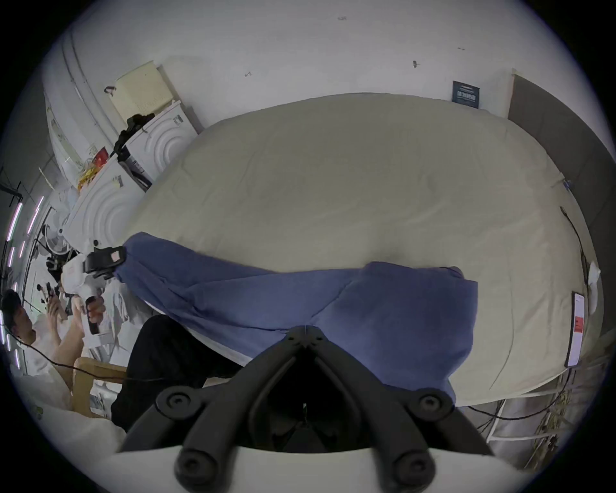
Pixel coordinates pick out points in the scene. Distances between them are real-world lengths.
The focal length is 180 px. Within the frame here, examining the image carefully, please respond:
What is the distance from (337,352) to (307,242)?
0.243m

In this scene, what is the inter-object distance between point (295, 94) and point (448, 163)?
1.014m

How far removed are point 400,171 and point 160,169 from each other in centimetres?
139.5

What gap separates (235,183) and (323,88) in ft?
2.845

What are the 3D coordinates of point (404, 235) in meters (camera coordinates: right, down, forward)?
(0.155, -0.018, 0.267)

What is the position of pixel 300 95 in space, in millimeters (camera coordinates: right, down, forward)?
(-46, -926, 876)

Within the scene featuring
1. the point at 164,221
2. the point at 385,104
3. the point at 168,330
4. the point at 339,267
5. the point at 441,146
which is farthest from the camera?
the point at 385,104

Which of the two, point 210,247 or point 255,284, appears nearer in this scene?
point 255,284

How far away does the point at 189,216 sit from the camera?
45.9 centimetres

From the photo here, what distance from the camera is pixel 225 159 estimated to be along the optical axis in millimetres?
585

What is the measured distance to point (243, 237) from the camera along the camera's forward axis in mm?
353

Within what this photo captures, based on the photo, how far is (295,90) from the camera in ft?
2.783

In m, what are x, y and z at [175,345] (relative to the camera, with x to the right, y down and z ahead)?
(-0.290, 0.216, 0.294)

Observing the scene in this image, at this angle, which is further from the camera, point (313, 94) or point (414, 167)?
point (313, 94)

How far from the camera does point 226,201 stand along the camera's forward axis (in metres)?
0.435

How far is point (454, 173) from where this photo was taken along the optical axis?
0.983 ft

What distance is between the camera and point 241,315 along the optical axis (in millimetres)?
251

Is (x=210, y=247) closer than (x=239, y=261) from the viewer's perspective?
No

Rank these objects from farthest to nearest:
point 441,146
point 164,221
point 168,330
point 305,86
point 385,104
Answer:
point 305,86 > point 385,104 > point 164,221 > point 441,146 > point 168,330

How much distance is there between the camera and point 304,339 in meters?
0.087

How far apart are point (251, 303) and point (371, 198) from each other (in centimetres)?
27.6

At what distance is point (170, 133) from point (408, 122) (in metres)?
1.460

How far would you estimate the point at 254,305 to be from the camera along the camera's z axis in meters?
0.254
